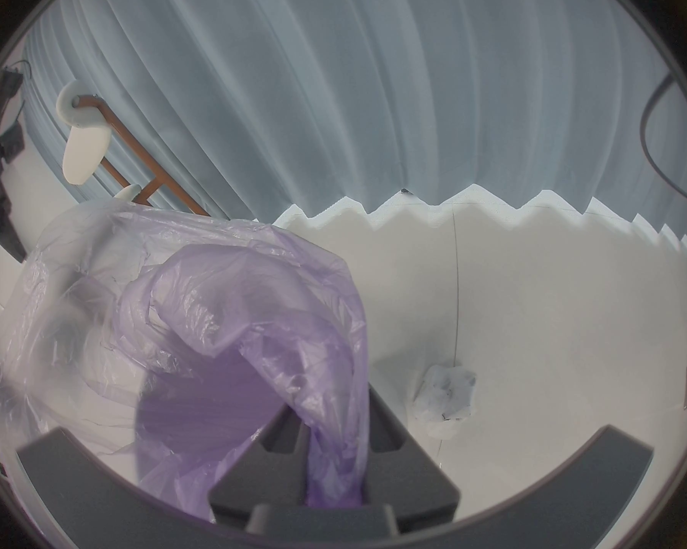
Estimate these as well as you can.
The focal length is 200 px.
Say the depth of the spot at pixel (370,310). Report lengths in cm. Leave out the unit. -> 39.5
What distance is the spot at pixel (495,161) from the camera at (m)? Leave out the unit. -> 0.353
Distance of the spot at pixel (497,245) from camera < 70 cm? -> Yes
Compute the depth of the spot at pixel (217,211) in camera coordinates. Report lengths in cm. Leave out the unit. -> 68.9
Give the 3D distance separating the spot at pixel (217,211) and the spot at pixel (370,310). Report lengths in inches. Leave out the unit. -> 28.0
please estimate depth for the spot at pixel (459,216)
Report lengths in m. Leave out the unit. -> 0.452
